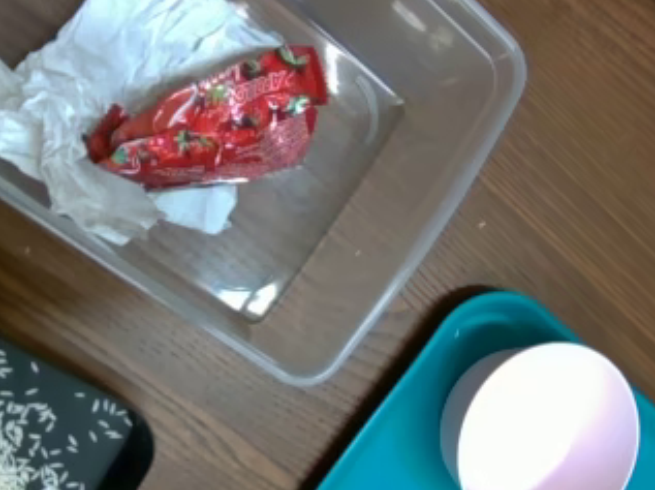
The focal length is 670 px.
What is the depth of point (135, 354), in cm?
37.1
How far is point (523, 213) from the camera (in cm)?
42.0
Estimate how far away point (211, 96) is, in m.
0.306
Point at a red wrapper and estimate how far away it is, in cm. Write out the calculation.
Pixel: (224, 131)
Edges: (107, 169), (326, 92)
Size in pixels = √((326 − 107)² + (169 − 92)²) = 232 px
Physical size ≈ 11.2 cm
Depth = focal length × physical size ÷ size in pixels = 670 × 11.2 ÷ 232 = 32.3 cm
